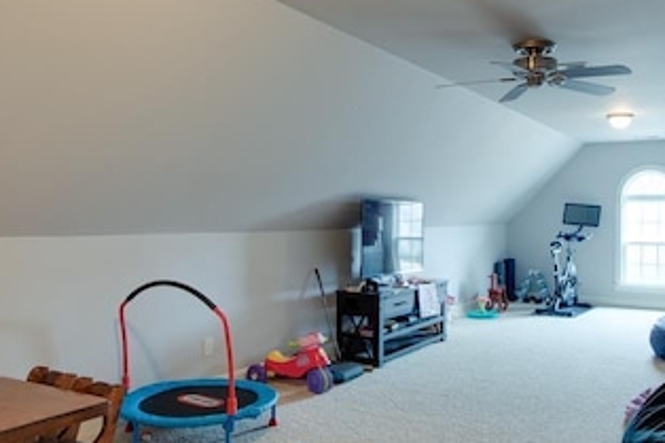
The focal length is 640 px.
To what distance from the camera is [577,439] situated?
11.9ft

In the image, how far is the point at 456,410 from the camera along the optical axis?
14.2 ft

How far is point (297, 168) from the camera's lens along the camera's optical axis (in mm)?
4917

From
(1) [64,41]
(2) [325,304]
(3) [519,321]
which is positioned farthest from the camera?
(3) [519,321]

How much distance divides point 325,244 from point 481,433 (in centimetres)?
267

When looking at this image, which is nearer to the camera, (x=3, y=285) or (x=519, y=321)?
(x=3, y=285)

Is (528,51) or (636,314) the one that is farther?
(636,314)

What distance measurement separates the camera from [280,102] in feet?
13.8

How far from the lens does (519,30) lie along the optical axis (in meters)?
3.78

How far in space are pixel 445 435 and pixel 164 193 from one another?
237 cm

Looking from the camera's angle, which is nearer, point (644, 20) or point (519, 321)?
point (644, 20)

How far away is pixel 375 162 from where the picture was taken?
18.3ft

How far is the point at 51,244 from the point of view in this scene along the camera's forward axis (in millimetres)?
4062

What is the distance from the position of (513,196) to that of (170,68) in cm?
613

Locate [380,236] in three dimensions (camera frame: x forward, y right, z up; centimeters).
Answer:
(597, 47, -14)

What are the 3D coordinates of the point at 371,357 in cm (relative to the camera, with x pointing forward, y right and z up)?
(567, 37, -120)

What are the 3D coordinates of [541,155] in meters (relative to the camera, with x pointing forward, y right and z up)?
(7.93, 2.69, 0.84)

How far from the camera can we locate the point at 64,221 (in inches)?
158

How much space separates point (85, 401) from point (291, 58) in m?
2.19

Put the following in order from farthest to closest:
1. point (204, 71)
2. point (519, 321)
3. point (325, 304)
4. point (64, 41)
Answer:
point (519, 321) > point (325, 304) > point (204, 71) > point (64, 41)

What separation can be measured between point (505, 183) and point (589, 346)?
2565 millimetres

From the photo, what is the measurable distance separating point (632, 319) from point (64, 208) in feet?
21.6

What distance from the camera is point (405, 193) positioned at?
6.57m
